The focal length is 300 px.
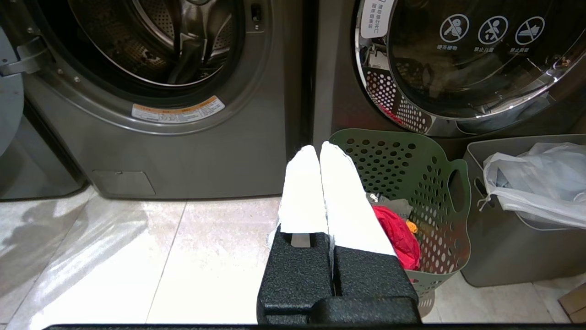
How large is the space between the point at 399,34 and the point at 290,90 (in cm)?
27.6

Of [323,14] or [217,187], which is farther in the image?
[217,187]

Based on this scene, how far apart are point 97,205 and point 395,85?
99.2 centimetres

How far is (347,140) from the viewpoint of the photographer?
2.642 feet

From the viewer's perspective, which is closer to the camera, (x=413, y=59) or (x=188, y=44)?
(x=413, y=59)

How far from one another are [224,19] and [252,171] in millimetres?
593

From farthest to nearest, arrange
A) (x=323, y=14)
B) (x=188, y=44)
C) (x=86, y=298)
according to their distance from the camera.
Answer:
(x=188, y=44), (x=86, y=298), (x=323, y=14)

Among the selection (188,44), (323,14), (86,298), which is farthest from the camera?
(188,44)

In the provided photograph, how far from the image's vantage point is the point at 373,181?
886mm

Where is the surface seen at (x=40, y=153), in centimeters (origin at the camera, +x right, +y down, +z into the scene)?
(-76.1, -3.5, 88.2)

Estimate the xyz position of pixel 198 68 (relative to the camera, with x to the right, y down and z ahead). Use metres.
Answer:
(-0.371, -0.374, 1.143)

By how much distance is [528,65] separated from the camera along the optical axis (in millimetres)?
660

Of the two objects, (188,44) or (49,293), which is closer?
(49,293)

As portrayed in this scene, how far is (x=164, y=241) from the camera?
899mm

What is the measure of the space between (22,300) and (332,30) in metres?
1.030

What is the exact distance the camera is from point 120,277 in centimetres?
81.8

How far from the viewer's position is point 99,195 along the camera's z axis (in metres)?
1.018

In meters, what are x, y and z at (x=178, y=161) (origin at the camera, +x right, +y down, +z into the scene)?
(-0.342, -0.012, 0.875)

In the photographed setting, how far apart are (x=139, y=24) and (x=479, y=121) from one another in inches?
45.25

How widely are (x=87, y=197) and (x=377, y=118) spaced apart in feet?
3.214

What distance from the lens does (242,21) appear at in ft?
2.162

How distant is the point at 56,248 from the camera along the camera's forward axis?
2.883ft

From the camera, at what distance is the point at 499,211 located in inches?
25.49
